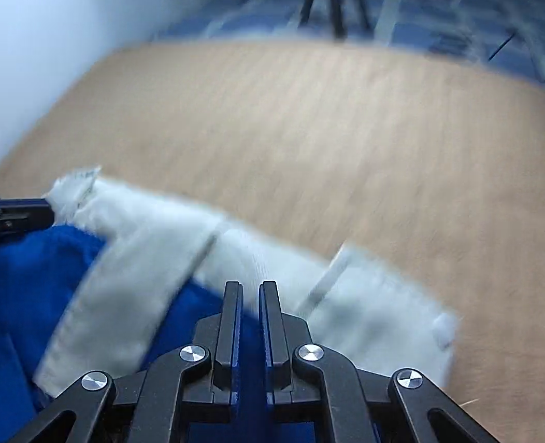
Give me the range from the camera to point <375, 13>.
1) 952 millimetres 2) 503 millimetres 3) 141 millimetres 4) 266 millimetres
2

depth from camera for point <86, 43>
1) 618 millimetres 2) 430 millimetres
2

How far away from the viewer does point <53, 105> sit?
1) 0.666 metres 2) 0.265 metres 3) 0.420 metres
3

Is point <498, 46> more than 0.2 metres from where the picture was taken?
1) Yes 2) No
1

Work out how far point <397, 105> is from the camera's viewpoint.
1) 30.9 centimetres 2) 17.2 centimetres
1

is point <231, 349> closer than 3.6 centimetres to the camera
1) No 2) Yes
1

